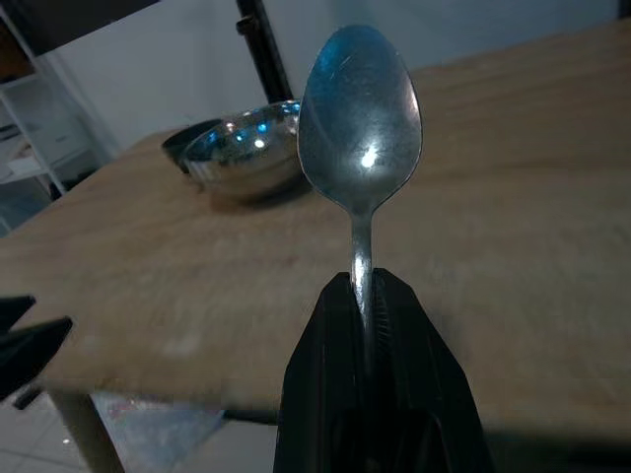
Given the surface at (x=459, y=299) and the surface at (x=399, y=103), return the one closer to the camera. The surface at (x=399, y=103)
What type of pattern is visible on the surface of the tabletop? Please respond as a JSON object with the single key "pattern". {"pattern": "wood grain"}
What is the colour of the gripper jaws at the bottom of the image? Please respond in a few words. Black.
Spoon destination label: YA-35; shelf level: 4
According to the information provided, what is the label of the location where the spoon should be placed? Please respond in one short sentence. The spoon should be placed at the location labelled YA-35.
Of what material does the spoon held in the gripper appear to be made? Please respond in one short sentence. The spoon appears to be made of metal.
